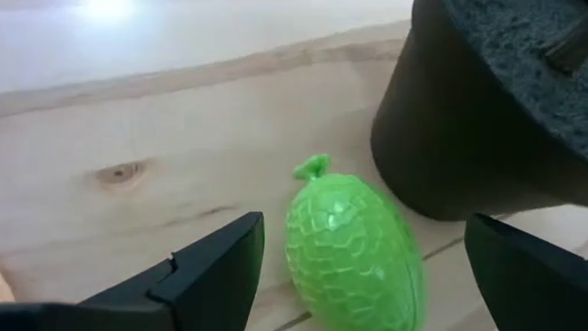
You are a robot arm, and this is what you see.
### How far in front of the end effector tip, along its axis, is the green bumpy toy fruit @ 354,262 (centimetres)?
0.7 centimetres

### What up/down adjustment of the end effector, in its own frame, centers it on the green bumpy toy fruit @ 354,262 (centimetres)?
down: 1.7 centimetres

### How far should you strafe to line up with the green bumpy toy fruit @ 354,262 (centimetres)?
left: 0.3 centimetres

